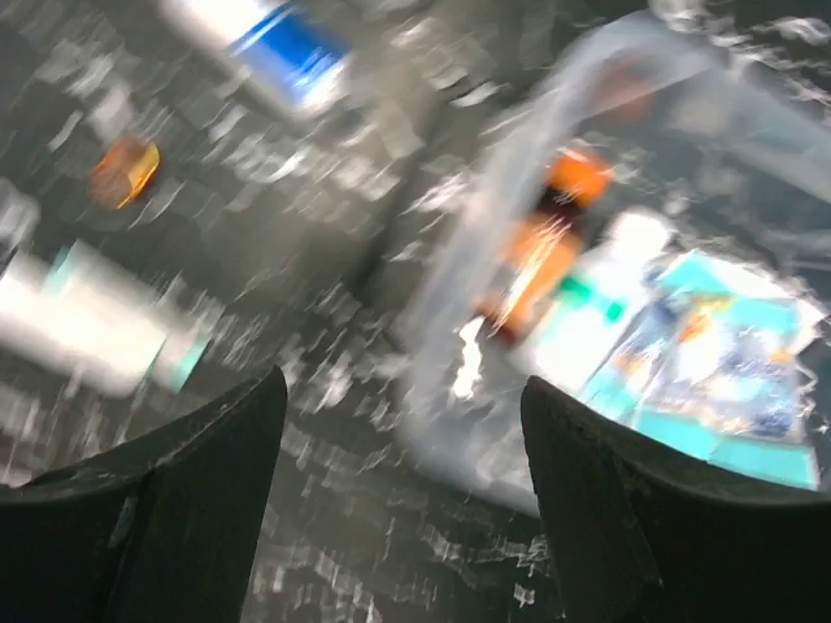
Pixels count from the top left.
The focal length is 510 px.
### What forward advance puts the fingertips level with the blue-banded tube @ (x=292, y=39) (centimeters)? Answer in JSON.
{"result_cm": 19.4}

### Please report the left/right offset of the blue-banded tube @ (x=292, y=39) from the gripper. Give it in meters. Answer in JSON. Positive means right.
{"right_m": -0.058}

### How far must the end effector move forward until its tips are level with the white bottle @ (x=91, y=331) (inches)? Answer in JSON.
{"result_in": 3.6}

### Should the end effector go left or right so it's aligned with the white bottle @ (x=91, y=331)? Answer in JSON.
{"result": "left"}

